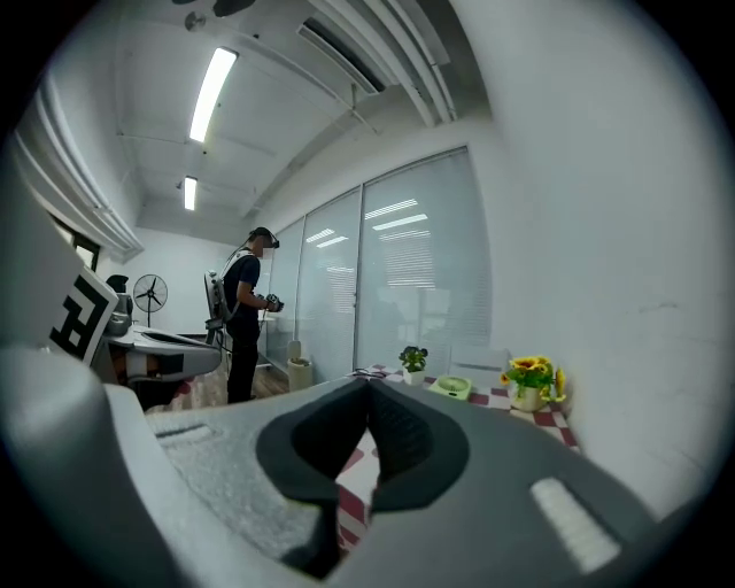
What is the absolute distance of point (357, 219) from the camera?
66.02 inches

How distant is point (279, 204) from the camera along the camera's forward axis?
9.953 ft

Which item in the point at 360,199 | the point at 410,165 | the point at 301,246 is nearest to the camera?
the point at 410,165

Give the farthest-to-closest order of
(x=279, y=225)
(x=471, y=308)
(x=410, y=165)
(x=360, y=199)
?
(x=279, y=225)
(x=360, y=199)
(x=410, y=165)
(x=471, y=308)

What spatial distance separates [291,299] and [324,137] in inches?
98.51

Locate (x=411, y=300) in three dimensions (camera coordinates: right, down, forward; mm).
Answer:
(314, 47, 1264)

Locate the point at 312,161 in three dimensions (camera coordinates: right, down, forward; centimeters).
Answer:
(-95.3, -224.5, 243.9)

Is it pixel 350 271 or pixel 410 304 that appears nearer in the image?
pixel 410 304

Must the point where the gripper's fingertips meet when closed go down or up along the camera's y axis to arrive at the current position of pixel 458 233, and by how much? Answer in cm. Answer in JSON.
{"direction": "up", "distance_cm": 46.8}

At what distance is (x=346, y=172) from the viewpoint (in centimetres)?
185.1

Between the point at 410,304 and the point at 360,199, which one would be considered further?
the point at 360,199

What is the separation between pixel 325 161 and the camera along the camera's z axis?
219.1 centimetres

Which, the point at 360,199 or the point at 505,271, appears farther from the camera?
the point at 360,199

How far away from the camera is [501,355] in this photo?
80.6 centimetres

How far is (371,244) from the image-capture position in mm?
1543

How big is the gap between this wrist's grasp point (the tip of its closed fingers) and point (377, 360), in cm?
138.8

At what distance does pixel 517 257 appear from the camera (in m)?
0.828

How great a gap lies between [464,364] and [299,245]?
240.8 cm

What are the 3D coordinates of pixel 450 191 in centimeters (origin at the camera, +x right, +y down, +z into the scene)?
(61.3, -77.5, 112.6)

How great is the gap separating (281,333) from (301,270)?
104.0 cm

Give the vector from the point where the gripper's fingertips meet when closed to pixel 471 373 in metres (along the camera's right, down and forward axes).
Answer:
(0.605, 0.416, 0.774)

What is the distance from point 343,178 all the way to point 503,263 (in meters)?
1.917

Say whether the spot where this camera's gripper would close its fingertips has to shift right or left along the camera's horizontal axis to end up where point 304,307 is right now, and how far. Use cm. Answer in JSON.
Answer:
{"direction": "left", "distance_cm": 80.8}

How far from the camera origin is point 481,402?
17.56 inches

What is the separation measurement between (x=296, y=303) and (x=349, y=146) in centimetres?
224.2

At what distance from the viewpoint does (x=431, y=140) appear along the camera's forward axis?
120.4cm

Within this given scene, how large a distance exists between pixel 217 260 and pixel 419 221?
4.673 metres
